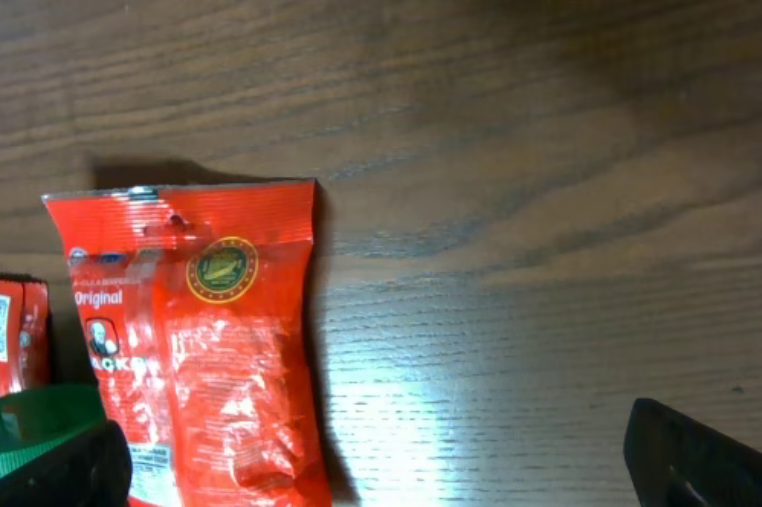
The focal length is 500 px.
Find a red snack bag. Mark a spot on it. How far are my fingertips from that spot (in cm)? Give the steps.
Where the fingertips would meet: pixel (362, 455), depth: about 9.5 cm
Red snack bag: pixel (17, 300), depth: about 24.1 cm
Forward = object depth - fingertip depth = 24.1 - 9.5 = 14.6 cm
Right of the fingertips: about -16.9 cm
Down from the fingertips: about -2.2 cm
Total distance = sqrt(forward^2 + right^2 + down^2) = sqrt(14.6^2 + (-16.9)^2 + (-2.2)^2) = 22.4 cm
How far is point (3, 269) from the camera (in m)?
0.246
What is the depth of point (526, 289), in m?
0.190
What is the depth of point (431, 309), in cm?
20.0
